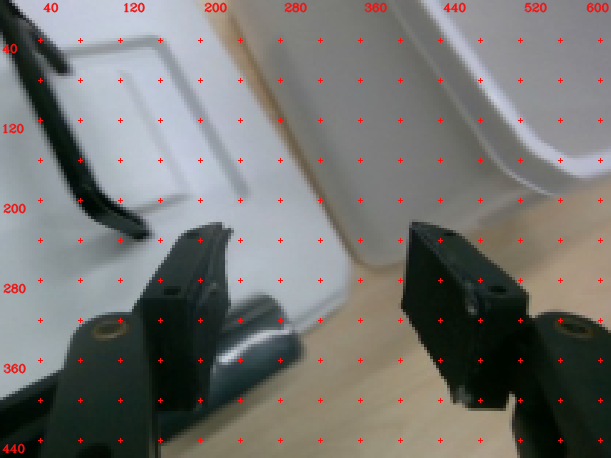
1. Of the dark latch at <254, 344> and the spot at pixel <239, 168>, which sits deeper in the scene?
spot at pixel <239, 168>
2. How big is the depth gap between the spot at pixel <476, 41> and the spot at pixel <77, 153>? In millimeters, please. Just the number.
176
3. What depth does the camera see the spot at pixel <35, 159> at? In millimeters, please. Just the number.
196
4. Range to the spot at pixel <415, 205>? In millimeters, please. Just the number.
194
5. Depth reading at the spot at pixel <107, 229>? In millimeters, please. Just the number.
196
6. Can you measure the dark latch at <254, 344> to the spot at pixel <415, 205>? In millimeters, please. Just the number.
95
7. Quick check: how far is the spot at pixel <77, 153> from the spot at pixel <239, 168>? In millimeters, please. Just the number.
107
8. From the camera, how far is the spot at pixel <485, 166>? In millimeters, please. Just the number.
156
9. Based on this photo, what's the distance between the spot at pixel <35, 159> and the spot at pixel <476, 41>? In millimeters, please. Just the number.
304
